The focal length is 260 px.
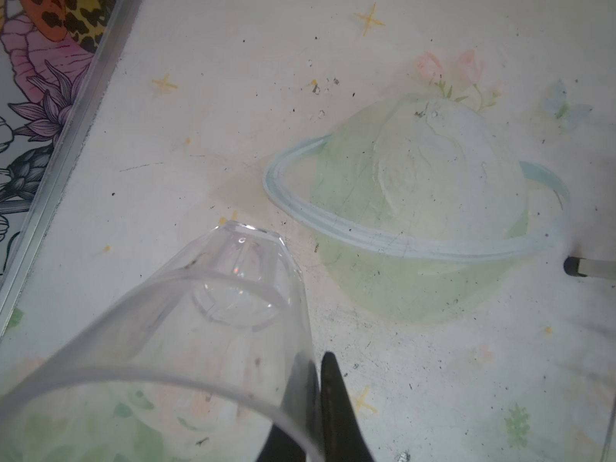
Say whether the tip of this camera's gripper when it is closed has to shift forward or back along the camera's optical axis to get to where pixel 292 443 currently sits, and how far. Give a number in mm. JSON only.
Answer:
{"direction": "back", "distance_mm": 36}

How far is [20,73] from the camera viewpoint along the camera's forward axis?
23.3cm

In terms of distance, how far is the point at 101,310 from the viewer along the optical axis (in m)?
0.239

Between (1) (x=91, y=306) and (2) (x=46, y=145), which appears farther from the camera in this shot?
(2) (x=46, y=145)

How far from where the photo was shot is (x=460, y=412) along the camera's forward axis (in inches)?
9.07

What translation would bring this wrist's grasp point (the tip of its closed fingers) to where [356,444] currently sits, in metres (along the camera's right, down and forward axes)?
(0.009, -0.003, -0.036)

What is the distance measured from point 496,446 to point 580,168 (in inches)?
9.62

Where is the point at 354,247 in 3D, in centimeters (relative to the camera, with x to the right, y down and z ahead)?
(4.2, 1.4, 23.3)

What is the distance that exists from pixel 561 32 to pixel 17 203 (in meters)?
0.555

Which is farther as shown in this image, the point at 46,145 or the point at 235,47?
the point at 46,145

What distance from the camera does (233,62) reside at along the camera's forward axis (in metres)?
0.236

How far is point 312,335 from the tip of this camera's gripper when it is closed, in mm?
143

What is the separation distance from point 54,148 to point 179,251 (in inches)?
7.70

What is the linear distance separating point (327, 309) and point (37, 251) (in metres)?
0.266

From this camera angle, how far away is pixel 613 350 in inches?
8.92

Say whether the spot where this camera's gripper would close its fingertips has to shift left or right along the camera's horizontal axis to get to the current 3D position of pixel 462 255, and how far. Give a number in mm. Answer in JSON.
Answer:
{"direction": "right", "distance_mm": 138}

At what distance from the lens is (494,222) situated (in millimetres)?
230

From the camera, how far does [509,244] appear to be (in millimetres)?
229

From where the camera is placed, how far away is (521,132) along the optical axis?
0.229 metres

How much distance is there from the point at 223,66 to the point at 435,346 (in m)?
0.304

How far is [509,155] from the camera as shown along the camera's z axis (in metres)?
0.230

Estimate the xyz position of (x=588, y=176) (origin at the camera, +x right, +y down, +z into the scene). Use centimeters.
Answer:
(25.5, -4.6, 22.8)

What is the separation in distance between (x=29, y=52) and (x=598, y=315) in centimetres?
55.4

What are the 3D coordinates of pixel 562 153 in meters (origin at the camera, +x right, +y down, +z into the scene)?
(0.233, -0.066, 0.228)
